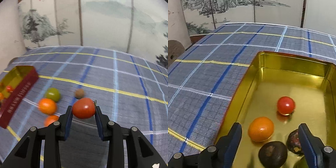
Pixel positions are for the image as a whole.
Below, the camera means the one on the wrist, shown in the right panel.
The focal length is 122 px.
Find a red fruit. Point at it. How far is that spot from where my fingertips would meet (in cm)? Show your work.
Where the fingertips would meet: at (268, 124), depth ≈ 13.1 cm
Red fruit: at (285, 105), depth ≈ 19.3 cm
Forward = object depth − fingertip depth = 19.3 − 13.1 = 6.2 cm
Right of the fingertips ≈ 2.8 cm
Down from the fingertips ≈ -1.4 cm
Straight-line distance = √(forward² + right² + down²) = √(6.2² + 2.8² + (-1.4)²) = 6.9 cm
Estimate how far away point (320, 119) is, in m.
0.205
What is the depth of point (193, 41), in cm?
138.2
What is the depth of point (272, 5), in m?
0.814
